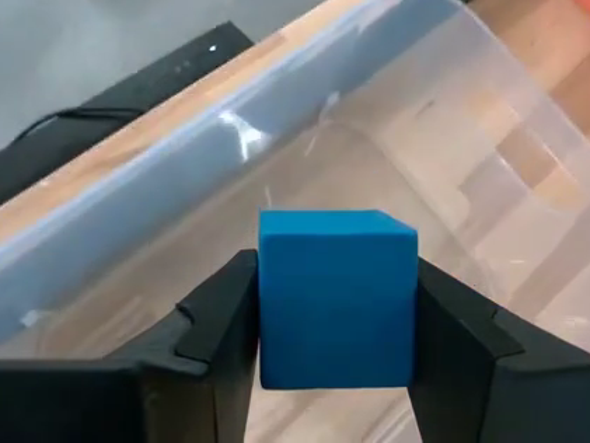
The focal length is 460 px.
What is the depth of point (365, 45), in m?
0.199
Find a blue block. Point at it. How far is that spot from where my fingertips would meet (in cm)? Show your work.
Where the fingertips would meet: pixel (328, 274), depth ~ 11.0 cm
Blue block: pixel (337, 255), depth ~ 8.4 cm
Ahead = object depth - fingertip depth = 8.4 - 11.0 = -2.6 cm
Right of the fingertips ~ -0.1 cm
Down from the fingertips ~ -0.8 cm
Distance = sqrt(ahead**2 + right**2 + down**2) = sqrt((-2.6)**2 + (-0.1)**2 + (-0.8)**2) = 2.7 cm
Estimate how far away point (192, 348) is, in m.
0.062
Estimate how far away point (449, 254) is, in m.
0.209
